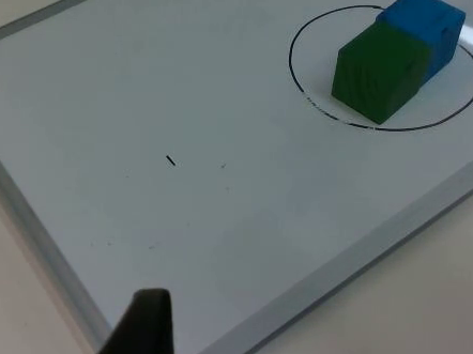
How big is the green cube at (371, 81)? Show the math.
Actual size ≈ 6.8 cm
Edges: (354, 109), (403, 32)
Size in pixels = √((403 − 354)² + (109 − 32)²) = 91 px
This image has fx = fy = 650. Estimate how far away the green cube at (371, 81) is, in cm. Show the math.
Distance from the camera = focal length × actual size / size in pixels = 650 × 6.8 / 91 = 48.6 cm
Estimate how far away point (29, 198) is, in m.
0.491
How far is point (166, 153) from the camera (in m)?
0.510
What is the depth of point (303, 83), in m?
0.549
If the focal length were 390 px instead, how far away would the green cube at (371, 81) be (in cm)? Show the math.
Distance from the camera = focal length × actual size / size in pixels = 390 × 6.8 / 91 = 29.1 cm
